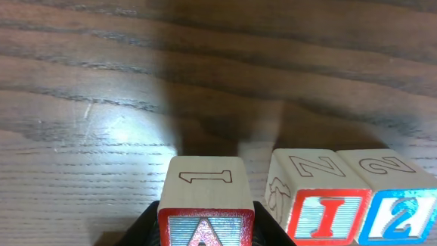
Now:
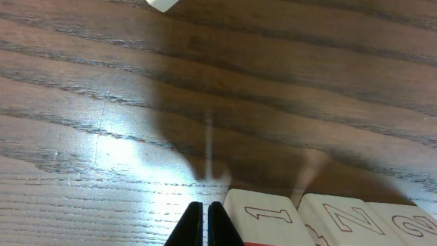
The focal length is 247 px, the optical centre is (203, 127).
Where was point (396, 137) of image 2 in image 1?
[364, 82]
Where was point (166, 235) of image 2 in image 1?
[151, 195]
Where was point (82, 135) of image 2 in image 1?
[60, 103]
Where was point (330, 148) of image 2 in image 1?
[299, 98]
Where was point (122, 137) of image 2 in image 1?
[98, 101]
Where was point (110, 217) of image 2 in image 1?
[97, 181]
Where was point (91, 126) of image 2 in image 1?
[67, 92]
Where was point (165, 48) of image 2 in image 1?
[125, 9]
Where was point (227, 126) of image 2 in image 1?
[194, 82]
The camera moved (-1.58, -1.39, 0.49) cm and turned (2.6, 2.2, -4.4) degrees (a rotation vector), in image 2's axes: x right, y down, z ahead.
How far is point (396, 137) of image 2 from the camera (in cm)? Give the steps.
Same point in image 1: (364, 82)
Lens distortion: small
Without the rotation = (364, 82) rotated by (-2.6, -2.2, 4.4) degrees = (352, 106)
Disparity in x = 352 - 396 = -44 px
Pixels from centre = 352 - 203 = 149 px
Depth = (focal length * move right - pixels from centre * move ahead) / disparity = (247 * (-1.58) - 149 * 0.49) / (-44) = (-390.26 - 73.01) / (-44) = -463.27 / (-44) = 10.5 cm
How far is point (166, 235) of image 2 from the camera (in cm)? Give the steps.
Same point in image 1: (151, 195)
Lens distortion: small
Without the rotation = (151, 195) rotated by (-2.6, -2.2, 4.4) degrees = (135, 203)
Disparity in y = 203 - 235 = -32 px
Pixels from centre = 203 - 127 = 76 px
Depth = (focal length * move down - pixels from centre * move ahead) / disparity = (247 * (-1.39) - 76 * 0.49) / (-32) = (-343.33 - 37.24) / (-32) = -380.57 / (-32) = 11.9 cm
